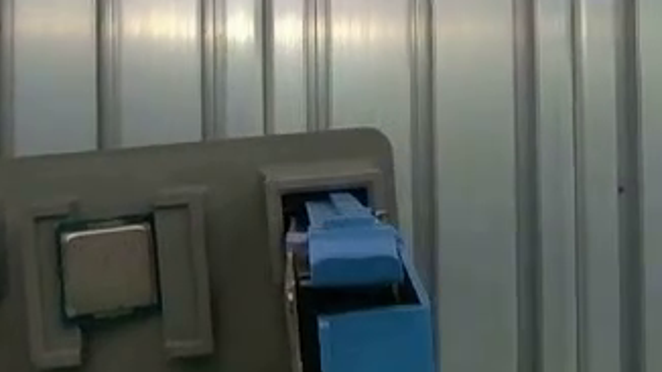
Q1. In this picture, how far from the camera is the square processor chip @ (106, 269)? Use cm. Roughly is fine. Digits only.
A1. 29

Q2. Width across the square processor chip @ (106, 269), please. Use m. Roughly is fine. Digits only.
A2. 0.03

